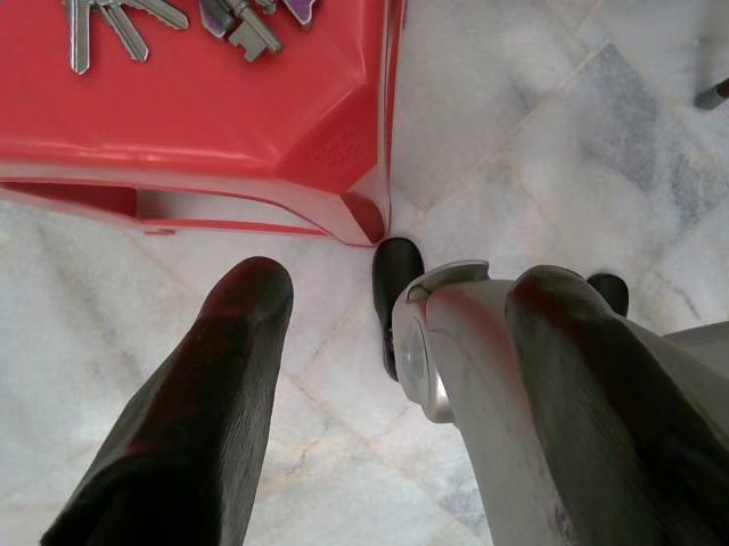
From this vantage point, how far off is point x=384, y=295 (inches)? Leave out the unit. 23.3
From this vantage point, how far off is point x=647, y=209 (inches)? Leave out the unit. 24.8
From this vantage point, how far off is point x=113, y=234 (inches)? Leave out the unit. 24.1
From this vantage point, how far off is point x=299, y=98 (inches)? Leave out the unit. 7.0
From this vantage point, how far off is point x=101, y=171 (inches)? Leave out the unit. 7.3
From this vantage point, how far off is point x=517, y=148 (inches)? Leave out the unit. 24.2
